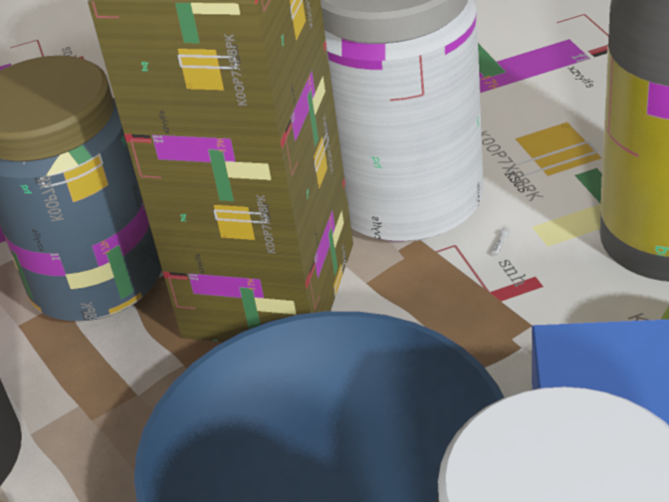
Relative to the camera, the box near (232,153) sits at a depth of forty-five centimetres.
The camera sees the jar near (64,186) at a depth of forty-nine centimetres.
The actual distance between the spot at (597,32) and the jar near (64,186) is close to thirty-five centimetres.
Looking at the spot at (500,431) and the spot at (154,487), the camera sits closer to the spot at (500,431).
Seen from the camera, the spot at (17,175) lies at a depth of forty-nine centimetres.
